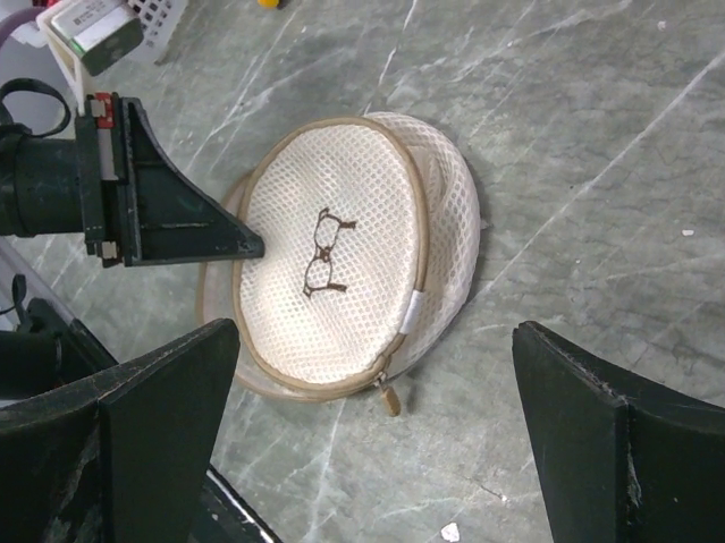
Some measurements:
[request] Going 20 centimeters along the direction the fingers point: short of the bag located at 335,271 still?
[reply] no
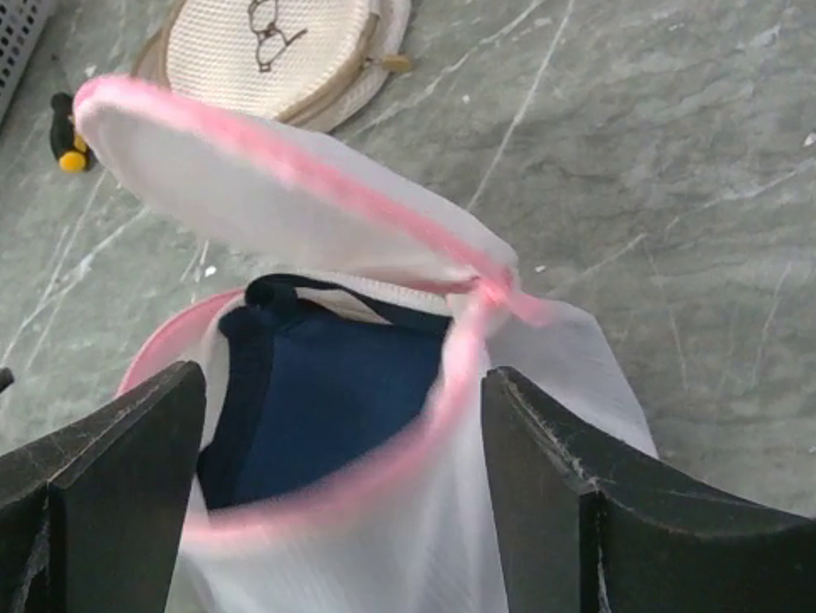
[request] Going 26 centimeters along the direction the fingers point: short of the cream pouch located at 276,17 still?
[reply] yes
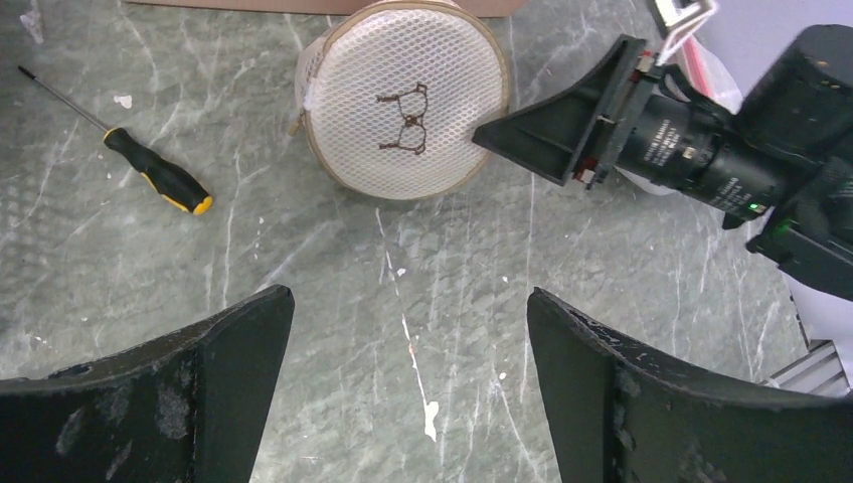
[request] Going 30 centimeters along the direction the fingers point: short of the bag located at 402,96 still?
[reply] no
